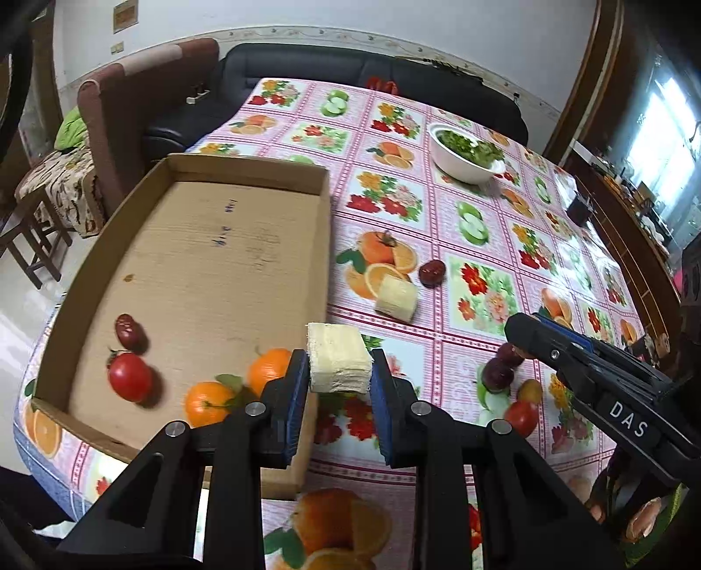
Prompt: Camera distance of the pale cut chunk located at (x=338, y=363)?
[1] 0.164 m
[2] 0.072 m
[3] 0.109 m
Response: [3] 0.109 m

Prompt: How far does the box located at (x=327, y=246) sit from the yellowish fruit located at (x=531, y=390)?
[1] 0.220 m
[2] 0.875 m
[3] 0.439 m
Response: [1] 0.220 m

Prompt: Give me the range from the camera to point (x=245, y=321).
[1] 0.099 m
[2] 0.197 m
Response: [2] 0.197 m

